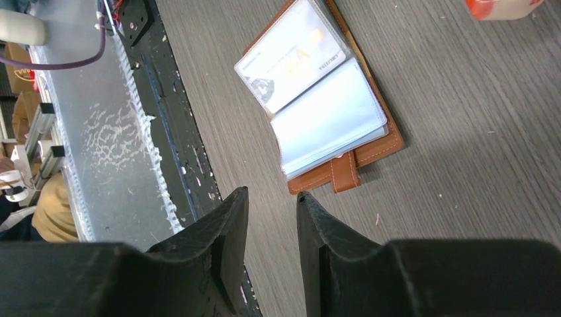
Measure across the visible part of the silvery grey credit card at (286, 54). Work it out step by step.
Real span ≈ 8.6 cm
Edge pixels: (247, 85), (329, 23)
Span in the image = sqrt((329 - 247)^2 + (85 - 23)^2) = 103 px
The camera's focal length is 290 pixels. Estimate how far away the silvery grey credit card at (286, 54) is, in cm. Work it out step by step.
Depth = focal length * real span / span in the image = 290 * 8.6 / 103 = 24.2 cm
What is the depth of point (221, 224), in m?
0.095
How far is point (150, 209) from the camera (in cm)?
45.6
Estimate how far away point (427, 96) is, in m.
0.195
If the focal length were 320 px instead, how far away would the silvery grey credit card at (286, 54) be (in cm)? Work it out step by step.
Depth = focal length * real span / span in the image = 320 * 8.6 / 103 = 26.7 cm
